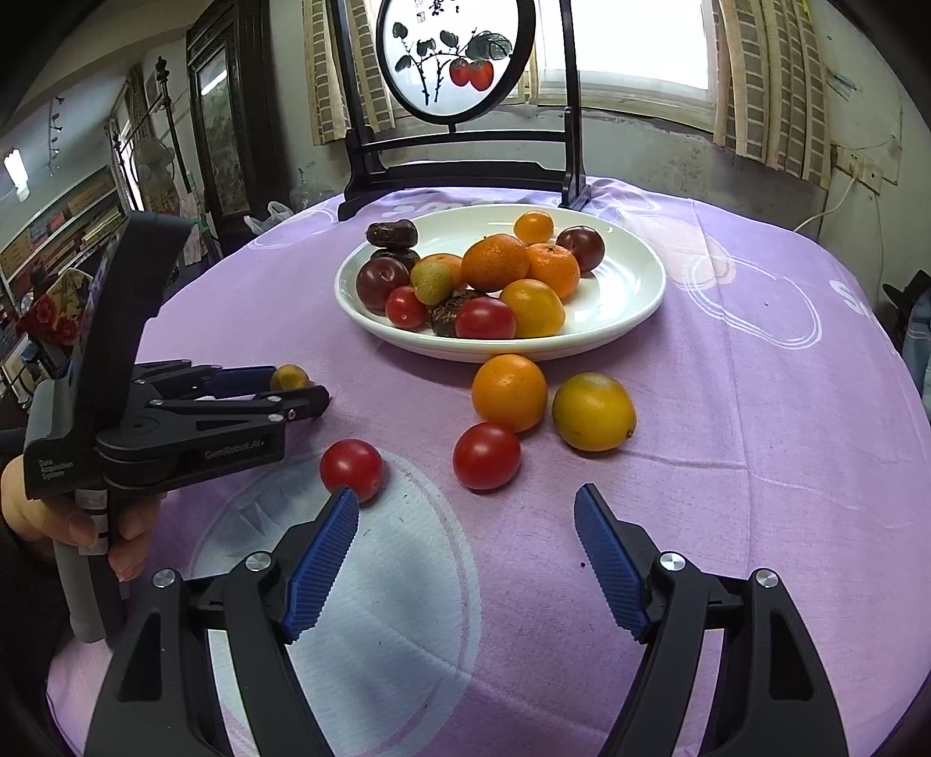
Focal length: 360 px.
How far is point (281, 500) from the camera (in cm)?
16.5
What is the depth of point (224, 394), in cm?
18.7
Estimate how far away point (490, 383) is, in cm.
16.4
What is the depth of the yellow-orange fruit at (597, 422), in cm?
16.7
